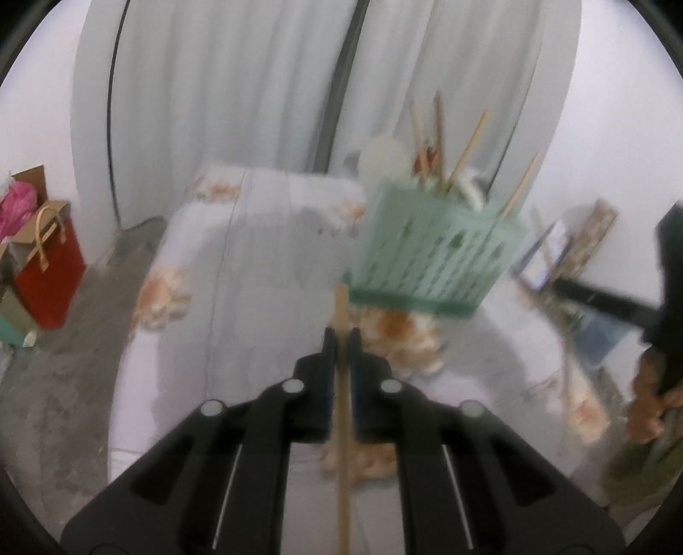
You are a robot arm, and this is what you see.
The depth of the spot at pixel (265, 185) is 19.8 in.
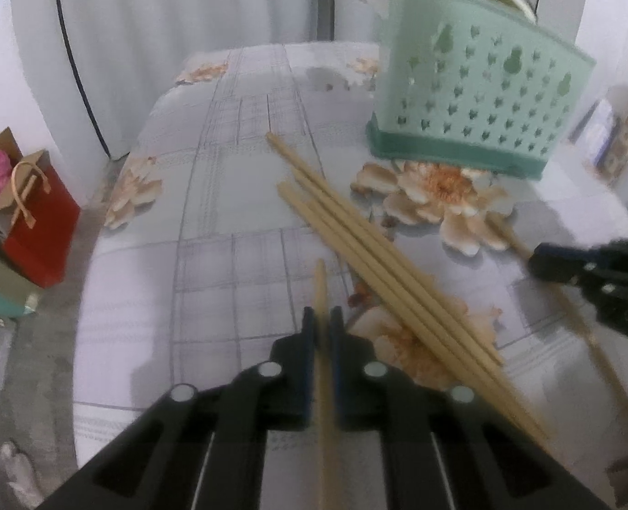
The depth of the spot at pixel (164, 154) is 8.5 in.
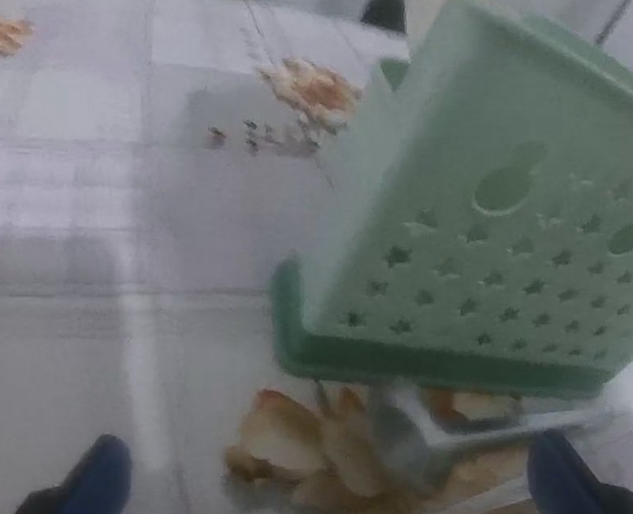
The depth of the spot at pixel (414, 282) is 6.3 in.
